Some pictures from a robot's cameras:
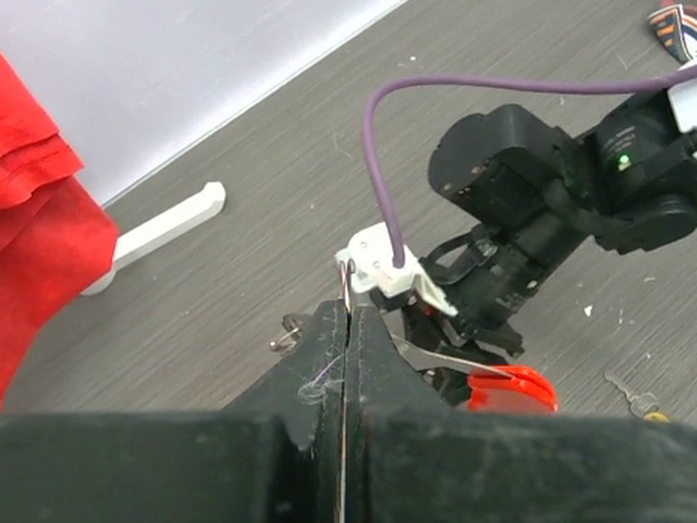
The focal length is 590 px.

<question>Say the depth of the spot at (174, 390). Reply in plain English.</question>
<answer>The spot at (174, 390) is at a depth of 23.7 inches.</answer>
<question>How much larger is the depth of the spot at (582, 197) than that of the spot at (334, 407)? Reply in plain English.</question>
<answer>The difference in camera distance, the spot at (582, 197) minus the spot at (334, 407), is 10.0 inches.</answer>
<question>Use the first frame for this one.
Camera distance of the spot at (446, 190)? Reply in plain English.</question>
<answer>The camera is separated from the spot at (446, 190) by 13.8 inches.</answer>
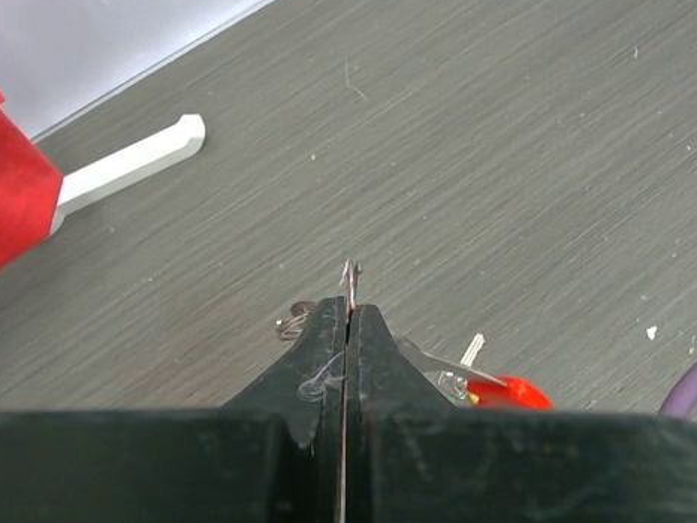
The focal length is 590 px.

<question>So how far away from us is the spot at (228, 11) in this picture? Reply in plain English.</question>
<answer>The spot at (228, 11) has a depth from the camera of 25.3 inches.</answer>
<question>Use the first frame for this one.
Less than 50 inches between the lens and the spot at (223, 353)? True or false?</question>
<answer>true</answer>
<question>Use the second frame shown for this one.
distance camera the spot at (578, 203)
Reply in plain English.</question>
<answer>From the lens, the spot at (578, 203) is about 19.0 inches away.</answer>
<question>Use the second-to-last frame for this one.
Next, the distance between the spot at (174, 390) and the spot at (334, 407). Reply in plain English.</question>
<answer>Measured in 3D, the distance from the spot at (174, 390) to the spot at (334, 407) is 22.0 inches.</answer>
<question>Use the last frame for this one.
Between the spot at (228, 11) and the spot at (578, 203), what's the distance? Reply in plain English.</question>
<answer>A string stretched from the spot at (228, 11) to the spot at (578, 203) would measure 16.9 inches.</answer>
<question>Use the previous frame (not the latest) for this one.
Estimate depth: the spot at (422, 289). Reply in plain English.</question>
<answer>The spot at (422, 289) sits 14.5 inches from the camera.</answer>
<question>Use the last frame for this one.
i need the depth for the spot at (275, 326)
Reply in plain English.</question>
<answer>From the lens, the spot at (275, 326) is about 19.1 inches away.</answer>
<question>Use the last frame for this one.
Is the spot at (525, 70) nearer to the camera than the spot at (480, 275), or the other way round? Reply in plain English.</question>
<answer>Of the spot at (480, 275) and the spot at (525, 70), the camera is closer to the spot at (480, 275).</answer>
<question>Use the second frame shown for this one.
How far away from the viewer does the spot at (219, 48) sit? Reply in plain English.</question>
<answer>By my estimate, the spot at (219, 48) is 24.8 inches from the camera.</answer>
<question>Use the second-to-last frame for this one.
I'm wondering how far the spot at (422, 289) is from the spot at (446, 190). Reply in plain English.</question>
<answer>The direct distance between the spot at (446, 190) and the spot at (422, 289) works out to 2.5 inches.</answer>
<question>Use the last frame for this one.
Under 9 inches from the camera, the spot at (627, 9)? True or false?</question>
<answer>false</answer>
